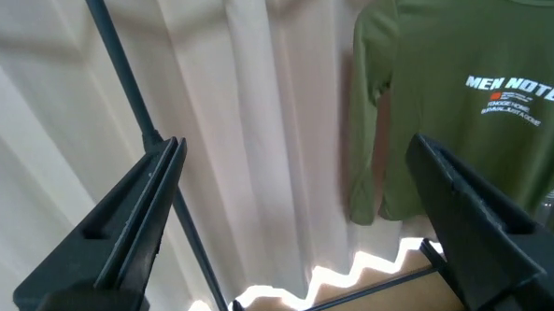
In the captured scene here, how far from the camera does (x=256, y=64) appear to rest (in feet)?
1.795

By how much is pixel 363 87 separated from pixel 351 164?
195 mm

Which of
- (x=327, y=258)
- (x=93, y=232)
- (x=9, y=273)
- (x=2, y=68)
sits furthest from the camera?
(x=327, y=258)

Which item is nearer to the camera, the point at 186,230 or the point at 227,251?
the point at 186,230

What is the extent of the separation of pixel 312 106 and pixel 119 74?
17.05 inches

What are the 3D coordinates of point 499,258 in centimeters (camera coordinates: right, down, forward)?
(7.3, 3.4, 9.9)

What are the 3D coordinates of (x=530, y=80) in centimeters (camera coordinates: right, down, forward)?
(38.4, -11.3, 46.3)

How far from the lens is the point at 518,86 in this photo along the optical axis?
47.4 cm

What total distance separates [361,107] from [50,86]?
22.79 inches

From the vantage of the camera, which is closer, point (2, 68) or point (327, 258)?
point (2, 68)

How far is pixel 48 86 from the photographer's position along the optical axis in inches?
20.48

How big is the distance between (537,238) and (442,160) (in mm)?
50

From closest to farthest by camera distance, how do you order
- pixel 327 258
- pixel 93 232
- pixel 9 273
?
pixel 93 232, pixel 9 273, pixel 327 258

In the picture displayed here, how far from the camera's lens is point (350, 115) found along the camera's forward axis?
65.5 centimetres

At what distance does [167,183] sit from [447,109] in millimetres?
553

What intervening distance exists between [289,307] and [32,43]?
1.004m

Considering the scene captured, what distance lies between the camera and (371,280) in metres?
1.080

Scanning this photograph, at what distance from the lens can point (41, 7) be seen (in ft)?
1.560

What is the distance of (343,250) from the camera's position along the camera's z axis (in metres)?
1.023

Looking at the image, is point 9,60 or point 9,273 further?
point 9,273

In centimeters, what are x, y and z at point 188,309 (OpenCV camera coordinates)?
(-31.3, 54.4, 106.5)

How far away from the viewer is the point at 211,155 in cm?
75.4

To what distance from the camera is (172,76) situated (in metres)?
0.604
